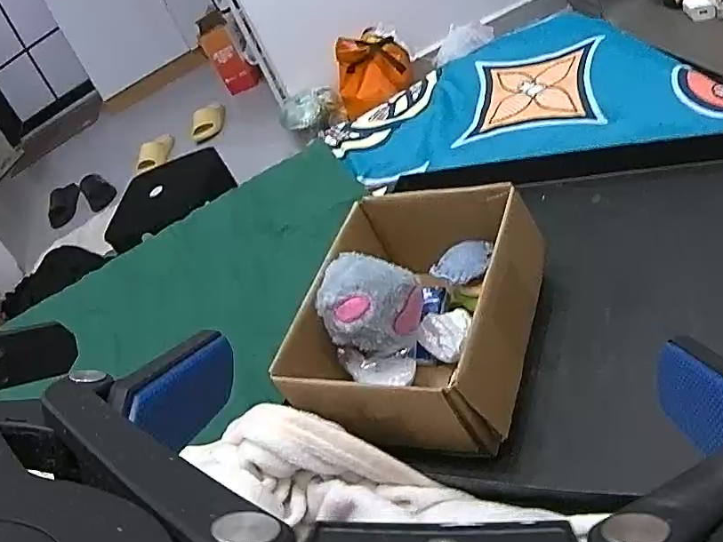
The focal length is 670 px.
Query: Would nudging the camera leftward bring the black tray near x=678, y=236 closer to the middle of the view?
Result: no
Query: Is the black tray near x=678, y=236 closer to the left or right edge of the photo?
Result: right
